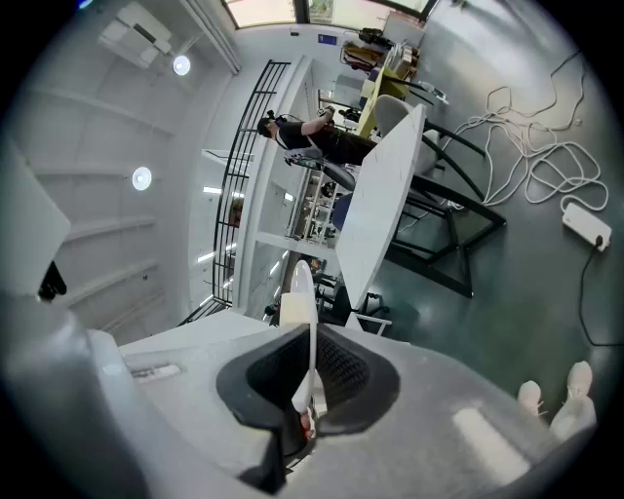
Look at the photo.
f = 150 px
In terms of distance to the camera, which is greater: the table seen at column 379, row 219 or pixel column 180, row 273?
Pixel column 180, row 273 is more distant.
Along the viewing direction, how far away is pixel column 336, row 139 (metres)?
1.13 metres from the camera.
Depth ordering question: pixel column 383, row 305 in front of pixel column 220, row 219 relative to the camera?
Yep.
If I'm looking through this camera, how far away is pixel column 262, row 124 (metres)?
Around 1.18 metres.
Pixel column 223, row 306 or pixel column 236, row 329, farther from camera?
pixel column 223, row 306
